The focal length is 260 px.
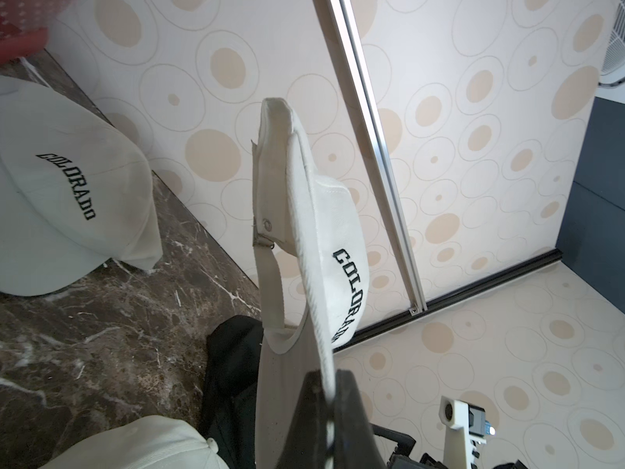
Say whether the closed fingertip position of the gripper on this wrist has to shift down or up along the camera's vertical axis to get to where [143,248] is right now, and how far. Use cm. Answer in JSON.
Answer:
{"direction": "up", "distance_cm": 3.3}

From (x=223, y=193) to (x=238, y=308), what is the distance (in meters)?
0.244

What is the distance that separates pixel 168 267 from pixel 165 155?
0.734ft

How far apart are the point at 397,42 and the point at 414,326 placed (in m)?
0.827

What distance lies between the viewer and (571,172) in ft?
2.275

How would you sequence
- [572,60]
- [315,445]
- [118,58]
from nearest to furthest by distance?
[315,445] → [118,58] → [572,60]

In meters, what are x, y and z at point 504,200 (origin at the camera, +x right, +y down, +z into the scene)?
(0.551, -0.091, 0.719)

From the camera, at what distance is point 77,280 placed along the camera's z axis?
1.001ft

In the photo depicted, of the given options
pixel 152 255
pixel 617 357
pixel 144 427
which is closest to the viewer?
pixel 144 427

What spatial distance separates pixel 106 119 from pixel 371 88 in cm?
47.0

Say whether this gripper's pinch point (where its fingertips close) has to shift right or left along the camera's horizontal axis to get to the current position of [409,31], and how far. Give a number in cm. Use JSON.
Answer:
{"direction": "right", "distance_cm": 17.3}

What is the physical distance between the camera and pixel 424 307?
913 mm

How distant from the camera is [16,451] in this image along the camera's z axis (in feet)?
0.711

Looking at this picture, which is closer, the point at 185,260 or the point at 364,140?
the point at 185,260

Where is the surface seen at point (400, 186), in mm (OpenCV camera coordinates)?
(223, -114, 650)

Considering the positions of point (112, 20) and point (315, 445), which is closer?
point (315, 445)

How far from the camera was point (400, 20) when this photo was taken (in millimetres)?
454

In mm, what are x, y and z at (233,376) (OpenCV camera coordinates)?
(-119, 203, 409)

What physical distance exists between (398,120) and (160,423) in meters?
0.592

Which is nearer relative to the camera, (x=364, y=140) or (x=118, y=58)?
(x=118, y=58)

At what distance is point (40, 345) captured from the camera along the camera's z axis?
0.837 ft

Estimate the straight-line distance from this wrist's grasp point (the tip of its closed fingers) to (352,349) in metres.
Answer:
0.974

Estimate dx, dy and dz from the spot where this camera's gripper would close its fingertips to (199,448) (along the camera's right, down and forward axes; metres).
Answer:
(-0.108, 0.131, 0.149)

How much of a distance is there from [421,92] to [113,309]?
621 mm

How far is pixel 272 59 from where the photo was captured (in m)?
0.467

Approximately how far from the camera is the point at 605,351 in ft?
2.189

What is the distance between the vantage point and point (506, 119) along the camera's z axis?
1.911ft
